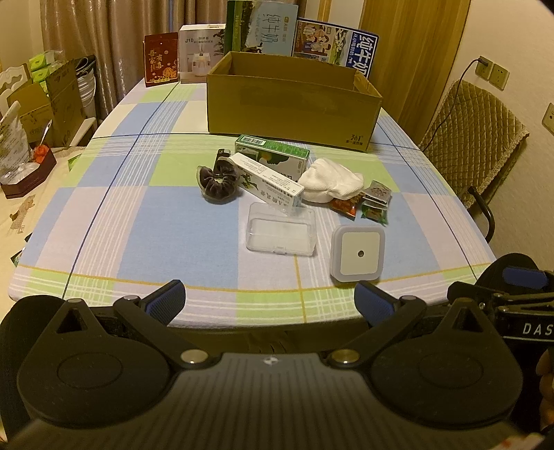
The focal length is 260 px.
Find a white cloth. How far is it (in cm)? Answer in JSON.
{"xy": [328, 180], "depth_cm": 36.5}
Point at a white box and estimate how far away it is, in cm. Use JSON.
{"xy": [200, 43], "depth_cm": 60.9}
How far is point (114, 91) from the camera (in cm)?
139.7
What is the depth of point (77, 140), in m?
1.031
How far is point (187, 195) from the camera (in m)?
0.379
